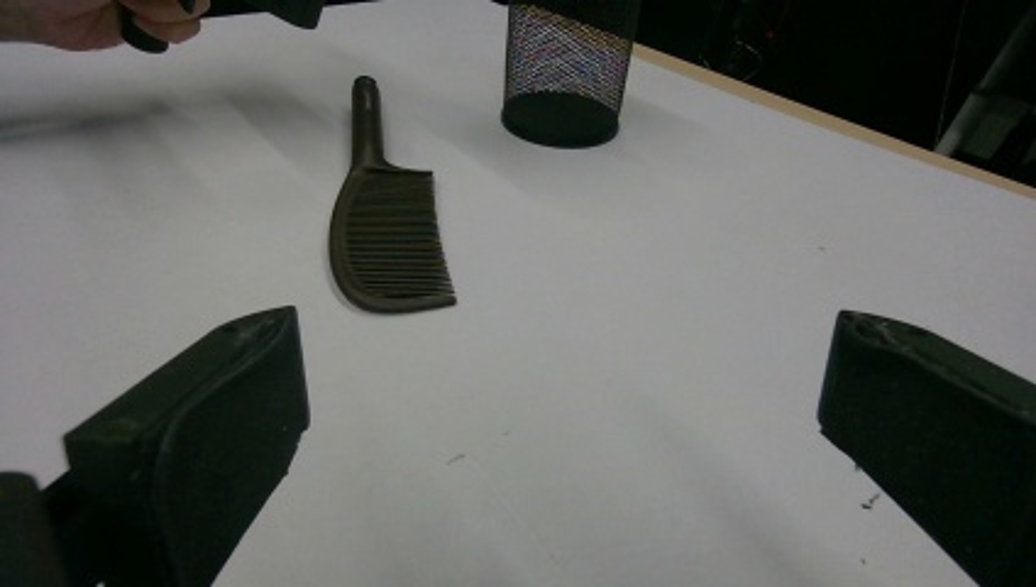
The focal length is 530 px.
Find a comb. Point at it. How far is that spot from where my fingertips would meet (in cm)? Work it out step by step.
Where the fingertips would meet: at (559, 323), depth ≈ 11.2 cm
Comb: at (384, 231), depth ≈ 25.5 cm
Ahead = object depth - fingertip depth = 25.5 - 11.2 = 14.3 cm
Right of the fingertips ≈ -7.2 cm
Down from the fingertips ≈ -3.6 cm
Total distance = √(ahead² + right² + down²) = √(14.3² + (-7.2)² + (-3.6)²) = 16.4 cm
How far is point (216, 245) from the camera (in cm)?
24.6
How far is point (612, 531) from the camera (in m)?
0.156
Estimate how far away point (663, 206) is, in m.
0.299
